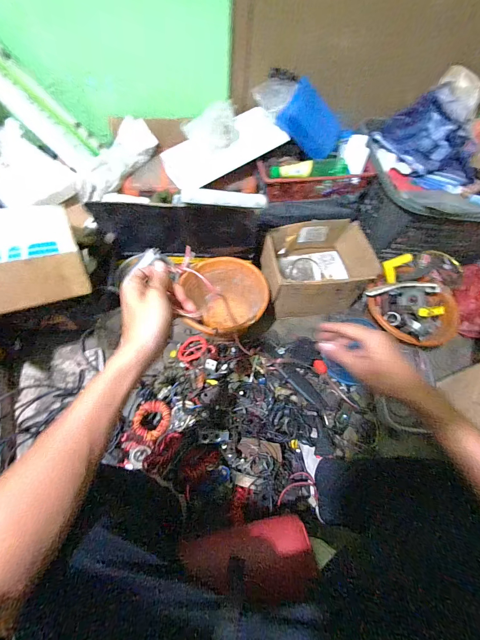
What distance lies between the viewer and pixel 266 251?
855 mm

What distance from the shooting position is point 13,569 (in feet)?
0.729

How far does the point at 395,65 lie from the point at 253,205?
664mm

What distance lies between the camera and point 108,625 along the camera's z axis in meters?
0.356

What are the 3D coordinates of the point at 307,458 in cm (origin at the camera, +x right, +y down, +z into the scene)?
(16.8, 34.5, 70.8)

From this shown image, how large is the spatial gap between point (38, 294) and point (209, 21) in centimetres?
84.1

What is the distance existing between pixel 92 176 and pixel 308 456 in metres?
0.934

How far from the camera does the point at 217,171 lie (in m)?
0.781

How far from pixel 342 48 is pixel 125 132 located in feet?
2.176

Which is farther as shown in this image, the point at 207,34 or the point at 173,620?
the point at 207,34

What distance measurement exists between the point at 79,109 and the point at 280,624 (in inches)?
48.30

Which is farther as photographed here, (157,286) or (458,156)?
(458,156)

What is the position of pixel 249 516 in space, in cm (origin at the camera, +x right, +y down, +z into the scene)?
(2.1, 43.6, 62.8)

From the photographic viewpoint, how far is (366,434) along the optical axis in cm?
78.5

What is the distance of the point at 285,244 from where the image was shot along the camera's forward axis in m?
0.903

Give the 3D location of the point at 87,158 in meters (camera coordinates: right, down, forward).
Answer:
(-0.433, -0.457, 0.803)

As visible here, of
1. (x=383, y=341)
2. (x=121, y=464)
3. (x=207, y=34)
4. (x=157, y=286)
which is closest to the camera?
(x=157, y=286)

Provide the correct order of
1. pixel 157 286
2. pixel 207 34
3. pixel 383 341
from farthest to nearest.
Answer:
pixel 207 34 → pixel 383 341 → pixel 157 286

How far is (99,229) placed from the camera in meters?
0.740

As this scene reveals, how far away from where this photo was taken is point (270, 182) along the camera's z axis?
31.90 inches

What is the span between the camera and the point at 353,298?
0.893m

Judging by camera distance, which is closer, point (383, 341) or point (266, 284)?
point (383, 341)

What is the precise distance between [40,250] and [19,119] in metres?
0.408
